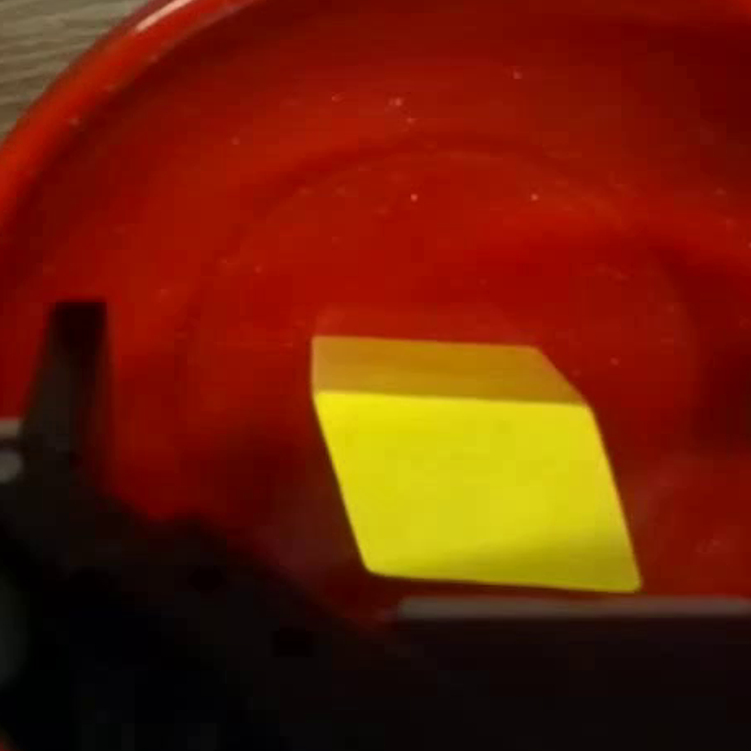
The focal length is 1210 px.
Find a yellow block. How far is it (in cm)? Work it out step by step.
Location: (485, 483)
Opposite edges: (329, 458), (609, 471)
Apparent span = sqrt((609 - 329)**2 + (471 - 458)**2) = 280 px
True span ~ 3.9 cm
Distance from the camera = focal length * true span / apparent span = 1210 * 3.9 / 280 = 16.9 cm
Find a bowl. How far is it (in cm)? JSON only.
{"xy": [449, 55], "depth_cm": 19.1}
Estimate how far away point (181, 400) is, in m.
0.22
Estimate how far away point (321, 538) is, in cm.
21.9
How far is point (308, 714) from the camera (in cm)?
7.6
